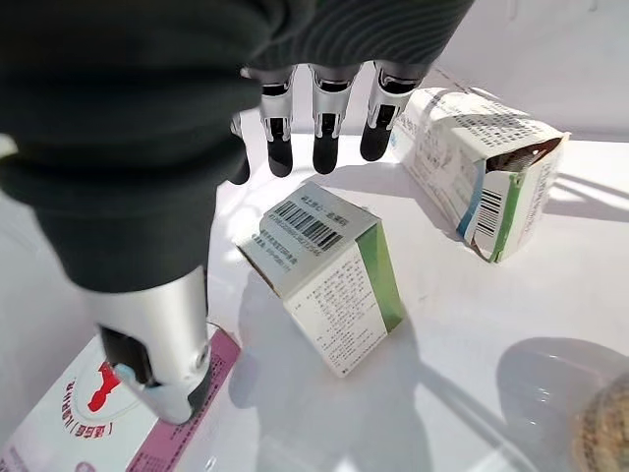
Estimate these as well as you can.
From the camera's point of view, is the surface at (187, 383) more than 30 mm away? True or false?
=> True.
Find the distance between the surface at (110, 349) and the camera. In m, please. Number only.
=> 0.064
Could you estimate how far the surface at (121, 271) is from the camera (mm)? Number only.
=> 54
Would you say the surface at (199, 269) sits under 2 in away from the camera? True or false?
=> False.
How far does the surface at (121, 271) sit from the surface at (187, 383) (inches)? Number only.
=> 1.4
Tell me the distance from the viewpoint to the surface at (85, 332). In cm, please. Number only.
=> 17.0
